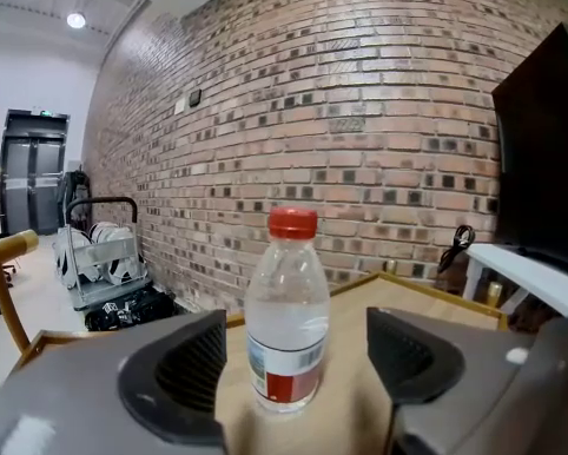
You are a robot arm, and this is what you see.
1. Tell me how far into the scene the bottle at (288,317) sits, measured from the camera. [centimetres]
about 10.2 centimeters
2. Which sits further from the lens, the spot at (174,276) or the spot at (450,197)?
the spot at (174,276)
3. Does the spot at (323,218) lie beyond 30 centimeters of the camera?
yes
